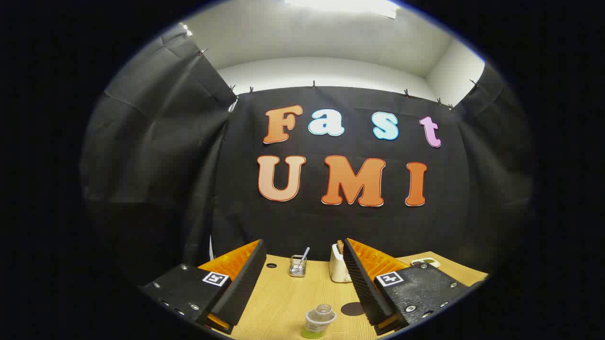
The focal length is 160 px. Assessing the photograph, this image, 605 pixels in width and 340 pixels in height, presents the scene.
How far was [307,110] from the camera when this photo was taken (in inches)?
39.55

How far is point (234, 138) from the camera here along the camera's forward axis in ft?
3.384

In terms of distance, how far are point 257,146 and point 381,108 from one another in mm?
920

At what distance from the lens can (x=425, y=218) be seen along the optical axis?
70.6 cm

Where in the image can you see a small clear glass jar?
[297, 266]

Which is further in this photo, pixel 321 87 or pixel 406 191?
pixel 321 87

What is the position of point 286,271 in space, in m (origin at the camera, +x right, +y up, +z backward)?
(-0.080, -0.532, -0.570)

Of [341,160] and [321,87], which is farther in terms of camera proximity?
[321,87]

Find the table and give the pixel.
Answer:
(283,299)

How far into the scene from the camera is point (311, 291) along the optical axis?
400mm

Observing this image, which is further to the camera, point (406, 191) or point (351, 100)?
point (351, 100)

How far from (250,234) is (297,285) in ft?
1.708

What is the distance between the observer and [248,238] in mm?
860

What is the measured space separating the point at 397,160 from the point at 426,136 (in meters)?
0.387

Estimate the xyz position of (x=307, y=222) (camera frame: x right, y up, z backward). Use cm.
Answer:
(2.4, -33.1, -80.8)

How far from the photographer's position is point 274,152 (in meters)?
0.946

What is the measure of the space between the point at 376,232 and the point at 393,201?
0.221 metres

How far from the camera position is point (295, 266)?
55.7 cm

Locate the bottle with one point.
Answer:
[318,322]

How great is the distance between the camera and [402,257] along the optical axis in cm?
66.4
